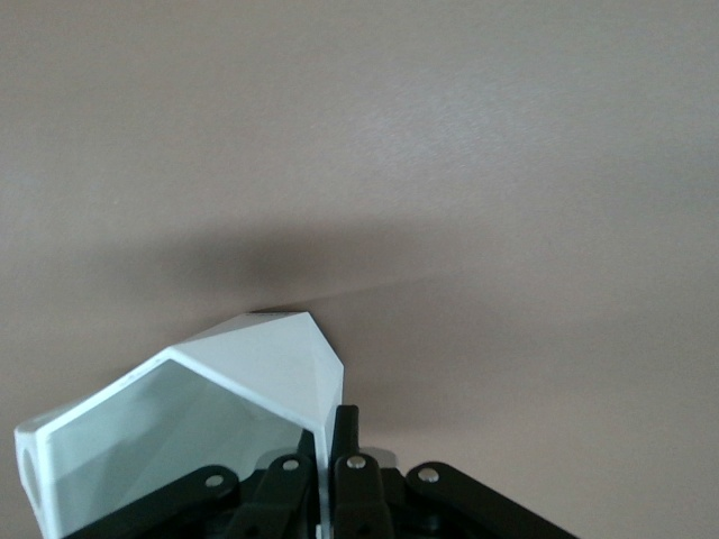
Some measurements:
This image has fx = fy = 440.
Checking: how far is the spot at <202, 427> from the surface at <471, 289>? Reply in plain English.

The distance separating the spot at <202, 427> and the surface at <471, 289> is roughly 136 mm.

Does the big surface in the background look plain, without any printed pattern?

Yes, the background surface looks plain.

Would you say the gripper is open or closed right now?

Closed on an object's edge

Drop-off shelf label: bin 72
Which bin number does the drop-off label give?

Bin 72

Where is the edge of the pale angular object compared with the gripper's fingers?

The edge of the pale angular object is between the two black fingers.

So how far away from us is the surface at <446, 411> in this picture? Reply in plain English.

The range from the camera to the surface at <446, 411> is 222 mm.

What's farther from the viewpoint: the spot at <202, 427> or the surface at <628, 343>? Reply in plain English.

Between the spot at <202, 427> and the surface at <628, 343>, the more distant from the lens is the surface at <628, 343>.

